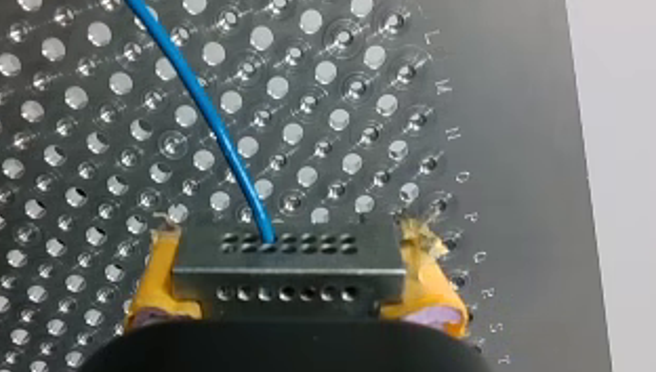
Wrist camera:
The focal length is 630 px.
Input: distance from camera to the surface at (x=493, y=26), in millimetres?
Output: Somewhere near 249 mm.
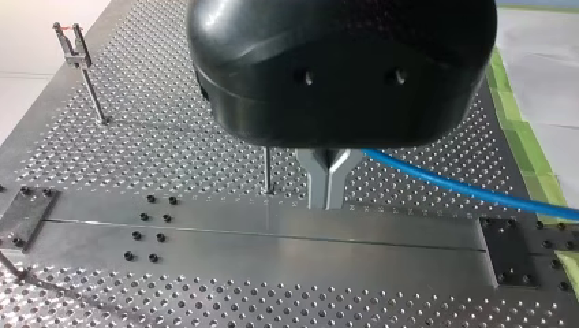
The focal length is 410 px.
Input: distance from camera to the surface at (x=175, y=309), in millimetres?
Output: Somewhere near 469 mm.
